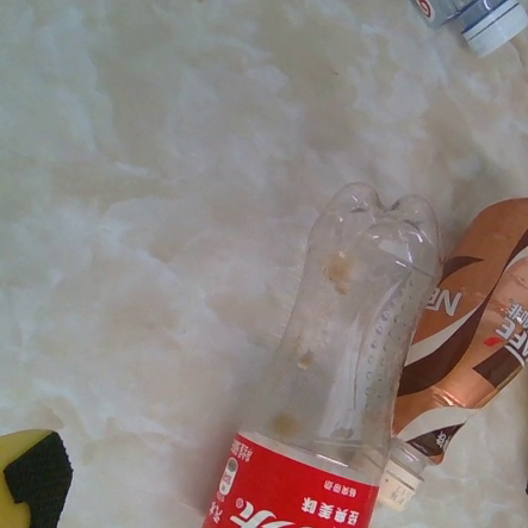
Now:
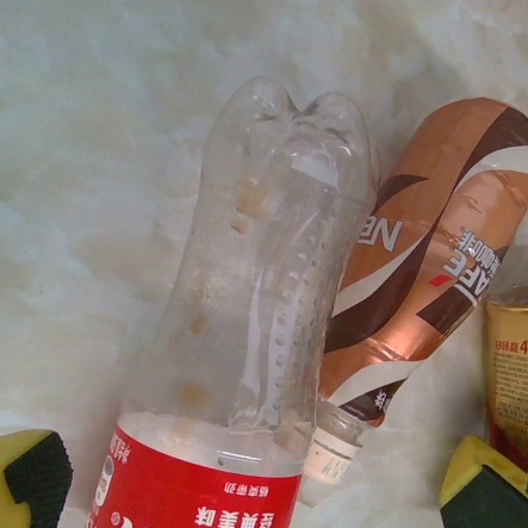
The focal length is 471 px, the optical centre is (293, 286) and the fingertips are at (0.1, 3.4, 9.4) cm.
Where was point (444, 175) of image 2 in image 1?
[496, 258]
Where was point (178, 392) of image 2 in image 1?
[288, 411]
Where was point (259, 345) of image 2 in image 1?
[349, 379]
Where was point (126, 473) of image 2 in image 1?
[249, 469]
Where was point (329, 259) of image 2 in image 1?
[406, 317]
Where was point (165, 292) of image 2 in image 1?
[271, 338]
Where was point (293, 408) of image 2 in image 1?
[376, 430]
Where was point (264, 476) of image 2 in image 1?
[353, 480]
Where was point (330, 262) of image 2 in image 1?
[407, 320]
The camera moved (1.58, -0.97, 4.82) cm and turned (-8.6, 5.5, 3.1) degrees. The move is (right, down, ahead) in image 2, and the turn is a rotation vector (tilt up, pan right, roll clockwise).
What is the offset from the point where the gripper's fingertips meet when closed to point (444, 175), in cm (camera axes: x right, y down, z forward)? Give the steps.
In image 1: (496, 258)
Lens distortion: small
Without the rotation = (496, 258) rotated by (8.6, -5.5, -3.1) degrees = (444, 178)
Disparity in y = 178 − 175 = 3 px, too small to triangulate
Depth ≈ 18.0 cm
Right of the camera = (x − centre x) × depth ÷ focal length = (444 − 293) × 18.0 ÷ 471 = 5.8 cm
Down from the camera = (y − centre y) × depth ÷ focal length = (175 − 286) × 18.0 ÷ 471 = -4.2 cm
From the fingertips = (right, down, depth) − fingertips = (5.8, -4.2, 18.0) − (0.1, 3.4, 9.4) = (5.7, -7.6, 8.6) cm
Between the fingers? no
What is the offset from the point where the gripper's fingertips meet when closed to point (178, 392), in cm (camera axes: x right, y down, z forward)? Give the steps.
In image 1: (288, 411)
Lens distortion: small
Without the rotation = (288, 411) rotated by (8.6, -5.5, -3.1) degrees = (248, 339)
Disparity in x = 248 − 178 = 70 px
Pixels from centre = 248 − 293 = -45 px
Depth = (focal length × move right − pixels from centre × move ahead) ÷ disparity = (471 × 1.58 − (-45) × 4.82) ÷ 70 = (744.18 − (-216.9)) ÷ 70 = 961.08 ÷ 70 = 13.7 cm
Right of the camera = (x − centre x) × depth ÷ focal length = (178 − 293) × 13.7 ÷ 471 = -3.3 cm
Down from the camera = (y − centre y) × depth ÷ focal length = (392 − 286) × 13.7 ÷ 471 = 3.1 cm
From the fingertips = (right, down, depth) − fingertips = (-3.3, 3.1, 13.7) − (0.1, 3.4, 9.4) = (-3.4, -0.3, 4.3) cm
Between the fingers? no
